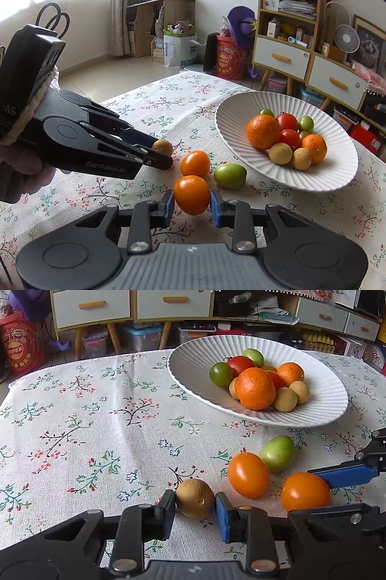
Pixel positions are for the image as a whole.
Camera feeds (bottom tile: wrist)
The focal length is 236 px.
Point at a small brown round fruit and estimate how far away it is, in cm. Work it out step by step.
Pixel: (195, 498)
Opposite edges: (195, 478), (195, 519)
Apparent size = 519 - 478 = 41 px
True size ≈ 2.7 cm
Depth = focal length × true size / apparent size = 236 × 2.7 / 41 = 15.5 cm
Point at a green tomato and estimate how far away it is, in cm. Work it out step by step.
Pixel: (277, 452)
Opposite edges: (269, 439), (288, 465)
Apparent size = √((288 - 269)² + (465 - 439)²) = 32 px
True size ≈ 2.6 cm
Depth = focal length × true size / apparent size = 236 × 2.6 / 32 = 19.2 cm
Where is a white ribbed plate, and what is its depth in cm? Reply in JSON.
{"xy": [322, 406], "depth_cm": 21.9}
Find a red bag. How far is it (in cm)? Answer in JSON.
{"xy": [20, 343], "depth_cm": 84.9}
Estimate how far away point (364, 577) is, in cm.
4.2
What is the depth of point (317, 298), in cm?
107.5
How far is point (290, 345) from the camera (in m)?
1.23
